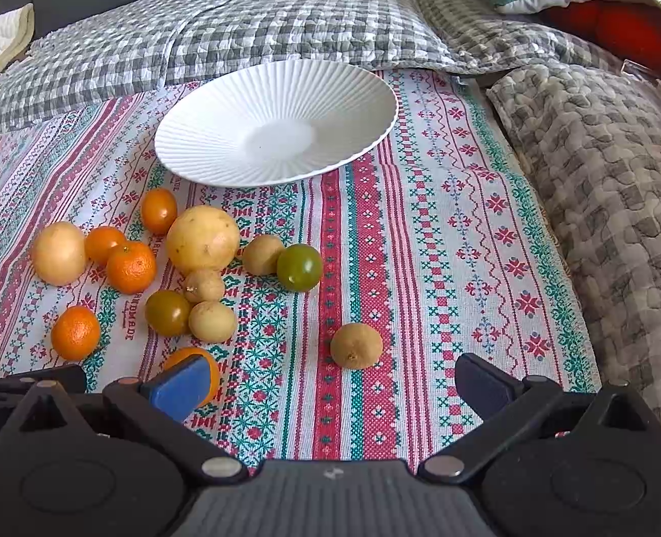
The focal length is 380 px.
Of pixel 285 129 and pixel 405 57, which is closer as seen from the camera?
pixel 285 129

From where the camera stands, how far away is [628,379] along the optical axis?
171mm

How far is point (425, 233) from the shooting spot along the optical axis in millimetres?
260

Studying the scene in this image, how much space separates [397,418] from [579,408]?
0.126 m

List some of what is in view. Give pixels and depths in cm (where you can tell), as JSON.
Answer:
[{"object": "lone longan", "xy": [357, 344], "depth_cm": 19.1}, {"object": "quilted blanket", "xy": [640, 228], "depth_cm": 19.2}, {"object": "orange tomato", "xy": [213, 366]}]

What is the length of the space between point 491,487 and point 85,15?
4.083 feet

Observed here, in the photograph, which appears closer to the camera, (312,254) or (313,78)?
(312,254)

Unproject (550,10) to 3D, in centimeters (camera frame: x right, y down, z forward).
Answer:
(31.3, -36.8, 37.5)

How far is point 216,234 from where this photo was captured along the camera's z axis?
0.235m

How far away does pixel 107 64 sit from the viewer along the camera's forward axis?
1.343ft

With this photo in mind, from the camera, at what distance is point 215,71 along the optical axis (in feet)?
1.357

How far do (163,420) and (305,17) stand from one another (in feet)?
1.629

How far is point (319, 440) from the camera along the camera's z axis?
17.9 centimetres

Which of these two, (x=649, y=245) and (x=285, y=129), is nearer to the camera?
(x=649, y=245)

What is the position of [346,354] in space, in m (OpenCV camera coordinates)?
(0.008, 0.044, 0.193)

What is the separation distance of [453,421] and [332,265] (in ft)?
0.408

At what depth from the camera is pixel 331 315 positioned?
224 mm

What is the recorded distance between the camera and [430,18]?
1.805 feet
